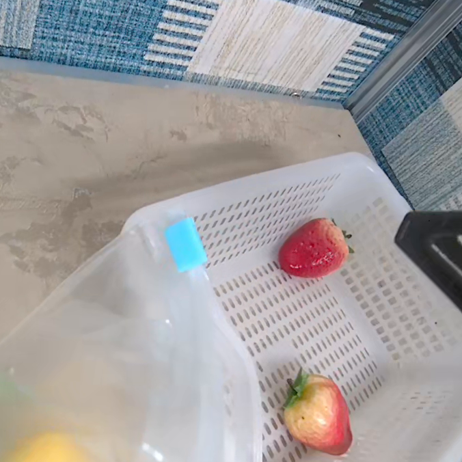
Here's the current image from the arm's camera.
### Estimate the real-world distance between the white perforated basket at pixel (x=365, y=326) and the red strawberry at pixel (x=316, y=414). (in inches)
7.4

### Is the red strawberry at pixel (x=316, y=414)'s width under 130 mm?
Yes.

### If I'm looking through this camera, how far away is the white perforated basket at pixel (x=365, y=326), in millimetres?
542

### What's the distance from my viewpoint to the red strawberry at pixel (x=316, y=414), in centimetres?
39.9

